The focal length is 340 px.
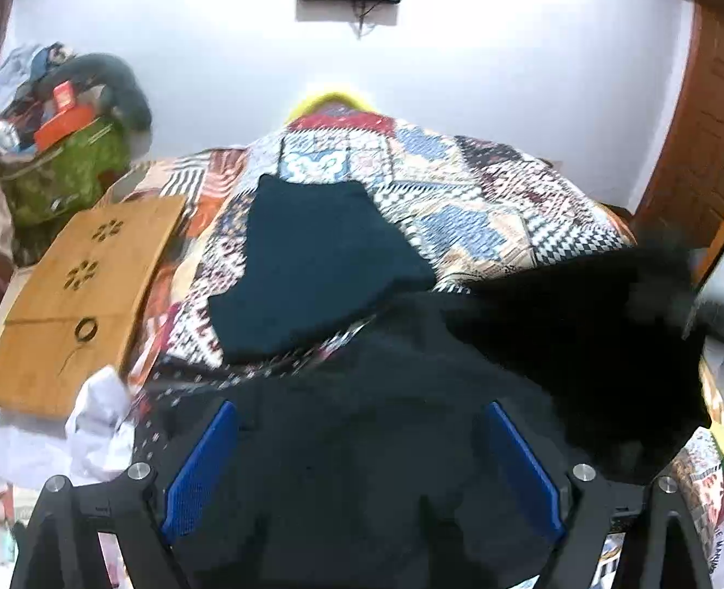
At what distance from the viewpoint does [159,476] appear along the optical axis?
0.064 metres

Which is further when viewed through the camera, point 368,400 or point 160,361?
point 160,361

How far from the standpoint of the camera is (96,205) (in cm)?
71.5

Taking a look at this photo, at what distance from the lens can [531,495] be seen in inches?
2.68

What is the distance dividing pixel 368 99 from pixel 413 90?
209mm

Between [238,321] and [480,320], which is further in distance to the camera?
[238,321]

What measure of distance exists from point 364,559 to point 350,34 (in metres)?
1.544

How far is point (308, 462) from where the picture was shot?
0.208 meters

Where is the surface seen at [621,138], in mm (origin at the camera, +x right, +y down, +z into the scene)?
(1637, -1014, 1467)

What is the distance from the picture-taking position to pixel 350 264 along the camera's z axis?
1.297ft

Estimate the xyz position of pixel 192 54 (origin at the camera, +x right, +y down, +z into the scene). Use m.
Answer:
(-0.709, -1.025, 1.009)

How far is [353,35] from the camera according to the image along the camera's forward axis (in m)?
1.085

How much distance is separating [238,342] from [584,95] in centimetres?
201.1

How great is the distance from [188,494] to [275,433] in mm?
183

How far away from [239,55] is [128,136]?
2.130 feet

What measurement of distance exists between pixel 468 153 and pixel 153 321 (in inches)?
27.74

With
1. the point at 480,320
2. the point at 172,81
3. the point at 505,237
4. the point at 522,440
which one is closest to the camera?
the point at 522,440

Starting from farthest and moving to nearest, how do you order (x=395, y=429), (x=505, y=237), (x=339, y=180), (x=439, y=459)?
(x=339, y=180) > (x=505, y=237) > (x=395, y=429) > (x=439, y=459)

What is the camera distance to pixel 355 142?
0.637 m

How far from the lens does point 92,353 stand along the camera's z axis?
1.106 ft

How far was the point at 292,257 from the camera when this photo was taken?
1.399 ft

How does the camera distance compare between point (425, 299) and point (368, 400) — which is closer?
point (368, 400)

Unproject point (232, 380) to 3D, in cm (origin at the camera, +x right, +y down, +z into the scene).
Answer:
(-13.1, 8.6, 31.2)
